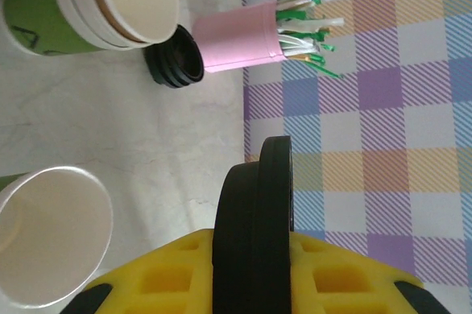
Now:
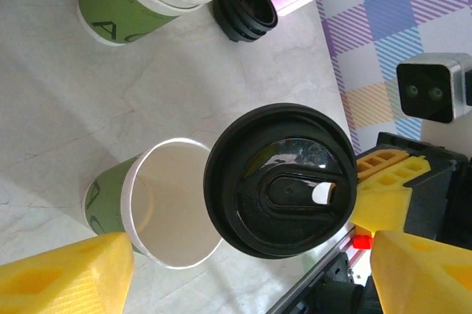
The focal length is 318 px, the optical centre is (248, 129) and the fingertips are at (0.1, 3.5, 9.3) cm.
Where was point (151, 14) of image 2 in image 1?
[80, 39]
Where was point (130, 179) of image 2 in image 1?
[2, 201]
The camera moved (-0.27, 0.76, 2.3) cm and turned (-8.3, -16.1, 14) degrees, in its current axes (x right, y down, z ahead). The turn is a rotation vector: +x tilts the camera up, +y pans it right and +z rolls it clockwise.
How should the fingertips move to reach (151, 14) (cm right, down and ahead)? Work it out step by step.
Match in image 1: (80, 39)
Lens distortion: small, but there's too little parallax to triangulate reliably
Estimated depth ≈ 24.9 cm
Right of the camera = (x − centre x) × depth / focal length = (151 − 248) × 24.9 / 318 = -7.6 cm
Down from the camera = (y − centre y) × depth / focal length = (14 − 129) × 24.9 / 318 = -9.0 cm
Offset = (right, down, depth) − fingertips = (-7.6, -9.0, 24.9) − (0.1, 3.5, 9.3) = (-7.7, -12.5, 15.6) cm
Would closing now pinch that exact spot? no
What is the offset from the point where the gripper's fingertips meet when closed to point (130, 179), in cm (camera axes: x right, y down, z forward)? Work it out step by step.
Match in image 1: (2, 201)
Lens distortion: small, but there's too little parallax to triangulate reliably
Estimated depth ≈ 19.4 cm
Right of the camera = (x − centre x) × depth / focal length = (130 − 248) × 19.4 / 318 = -7.2 cm
Down from the camera = (y − centre y) × depth / focal length = (179 − 129) × 19.4 / 318 = 3.1 cm
Offset = (right, down, depth) − fingertips = (-7.2, 3.1, 19.4) − (0.1, 3.5, 9.3) = (-7.3, -0.4, 10.1) cm
Would closing now pinch that exact spot? no
